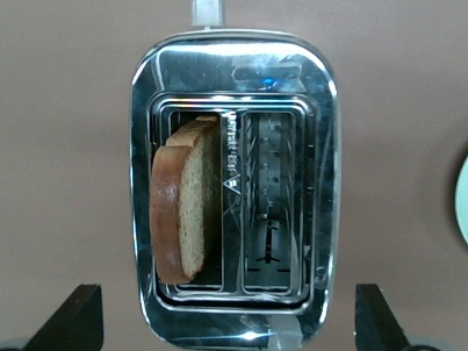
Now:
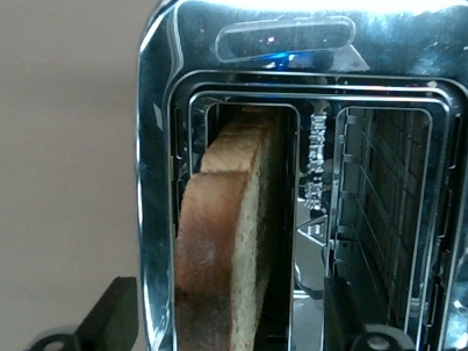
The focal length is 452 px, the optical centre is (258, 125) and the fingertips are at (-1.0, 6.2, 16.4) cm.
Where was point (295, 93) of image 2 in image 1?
[219, 105]
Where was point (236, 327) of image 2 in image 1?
[184, 232]
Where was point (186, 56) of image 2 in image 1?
[158, 84]
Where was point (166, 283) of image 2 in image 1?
[147, 219]
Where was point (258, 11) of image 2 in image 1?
[196, 59]
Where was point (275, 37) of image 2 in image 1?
[206, 73]
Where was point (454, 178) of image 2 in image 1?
[312, 152]
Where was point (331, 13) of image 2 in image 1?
[235, 60]
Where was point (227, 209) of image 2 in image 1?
[177, 163]
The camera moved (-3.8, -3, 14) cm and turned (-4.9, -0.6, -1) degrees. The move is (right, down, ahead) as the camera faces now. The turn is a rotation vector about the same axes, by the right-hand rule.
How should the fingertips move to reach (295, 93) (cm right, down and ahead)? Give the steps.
In image 1: (219, 105)
Lens distortion: small
Without the rotation = (219, 105) rotated by (4.9, 0.6, 1) degrees = (224, 65)
Shift in x = 224 - 295 = -71 px
Pixels from centre = 224 - 258 = -34 px
Depth = (focal length * move right - pixels from centre * move ahead) / shift = (452 * (-3.8) - (-34) * 14) / (-71) = (-1717.6 - (-476)) / (-71) = -1241.6 / (-71) = 17.5 cm
Right of the camera = (x - centre x) * depth / focal length = (295 - 258) * 17.5 / 452 = 1.4 cm
Down from the camera = (y - centre y) * depth / focal length = (93 - 125) * 17.5 / 452 = -1.2 cm
From the fingertips = (right, down, depth) - fingertips = (1.4, -1.2, 17.5) - (-1.0, 6.2, 16.4) = (2.4, -7.4, 1.1) cm
Between the fingers? no
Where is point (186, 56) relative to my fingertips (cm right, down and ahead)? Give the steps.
In image 1: (158, 84)
Lens distortion: small
Without the rotation = (158, 84) rotated by (4.9, 0.6, 1) degrees = (163, 43)
Shift in x = 163 - 186 = -23 px
Pixels from centre = 163 - 258 = -95 px
Depth = (focal length * move right - pixels from centre * move ahead) / shift = (452 * (-3.8) - (-95) * 14) / (-23) = (-1717.6 - (-1330)) / (-23) = -387.6 / (-23) = 16.9 cm
Right of the camera = (x - centre x) * depth / focal length = (186 - 258) * 16.9 / 452 = -2.7 cm
Down from the camera = (y - centre y) * depth / focal length = (56 - 125) * 16.9 / 452 = -2.6 cm
From the fingertips = (right, down, depth) - fingertips = (-2.7, -2.6, 16.9) - (-1.0, 6.2, 16.4) = (-1.7, -8.8, 0.5) cm
Between the fingers? no
